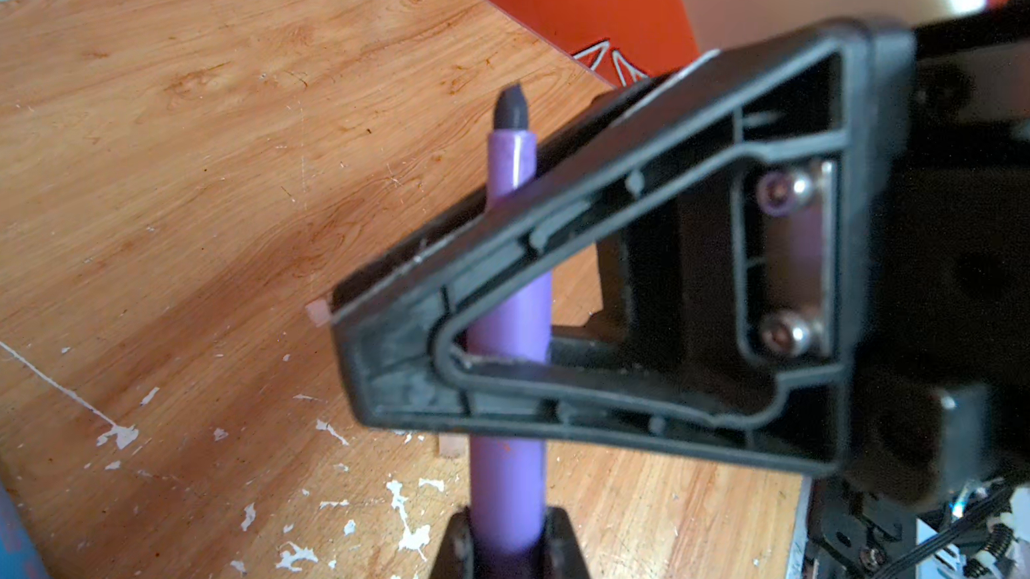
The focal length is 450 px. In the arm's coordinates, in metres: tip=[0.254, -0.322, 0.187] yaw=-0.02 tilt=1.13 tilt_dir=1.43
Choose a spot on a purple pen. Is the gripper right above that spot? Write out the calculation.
Purple pen: at (504, 338)
Where the gripper would land: (497, 538)
Offset right in the picture: about -0.008 m
Offset up in the picture: about 0.022 m
Picture right, in the arm's axes = (cos(yaw), sin(yaw)) = (cos(-0.02), sin(-0.02)) = (1.000, -0.020)
Picture up, in the arm's axes = (-sin(yaw), cos(yaw)) = (0.020, 1.000)
Move = offset right * picture right + offset up * picture up = -0.008 * (1.000, -0.020) + 0.022 * (0.020, 1.000) = (-0.008, 0.022) m
Target = tip + move = (0.254, -0.322) + (-0.008, 0.022) = (0.246, -0.300) m
Distance to move = sqrt((-0.008)^2 + 0.022^2) = 0.023 m
Lined up (within 0.02 m)? 0.023 >= 0.02, so no
